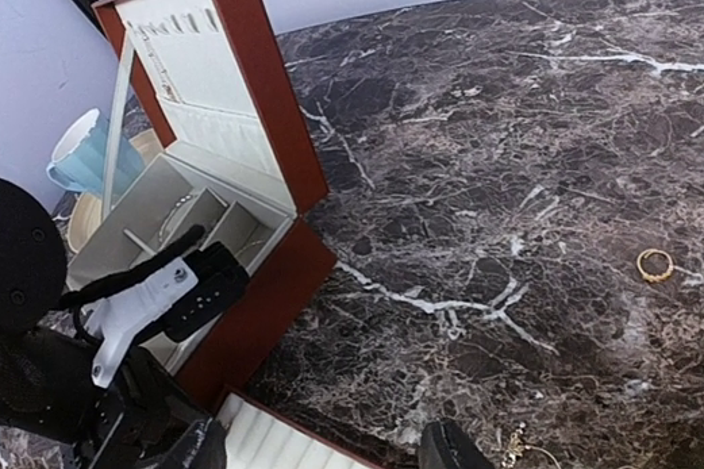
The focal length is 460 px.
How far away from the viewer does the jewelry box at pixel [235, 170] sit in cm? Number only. 37.3
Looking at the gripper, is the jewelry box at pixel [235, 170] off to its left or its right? left
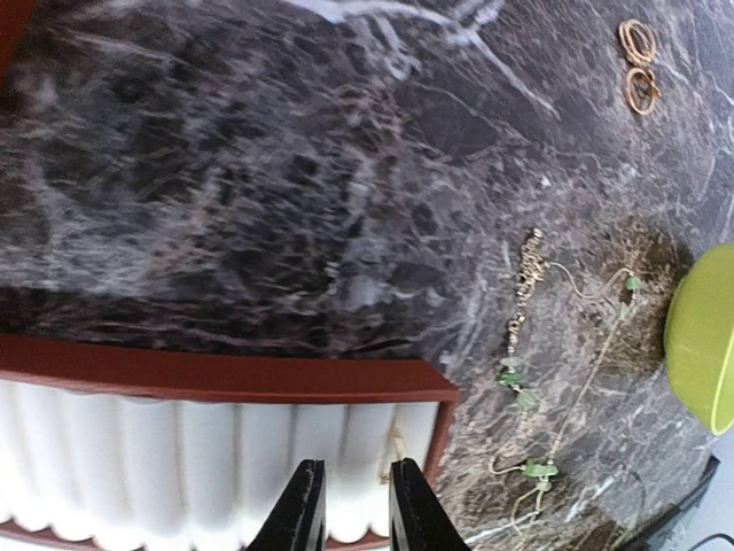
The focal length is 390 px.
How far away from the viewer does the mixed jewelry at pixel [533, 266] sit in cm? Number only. 13.3
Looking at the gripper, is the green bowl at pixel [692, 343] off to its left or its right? right
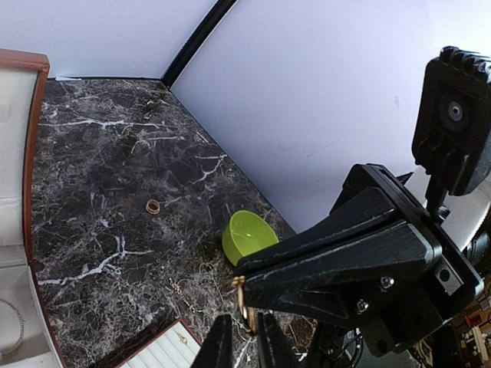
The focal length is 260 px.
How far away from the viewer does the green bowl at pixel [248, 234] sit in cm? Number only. 47.1
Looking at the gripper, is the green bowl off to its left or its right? right
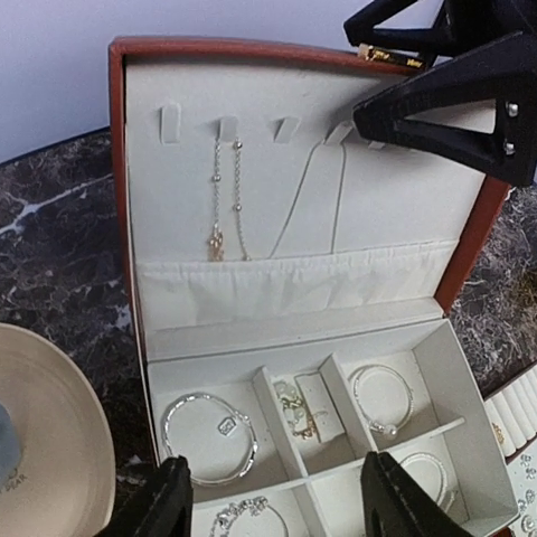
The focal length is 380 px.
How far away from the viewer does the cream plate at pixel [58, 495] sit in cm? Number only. 19.7
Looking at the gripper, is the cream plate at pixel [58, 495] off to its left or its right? left
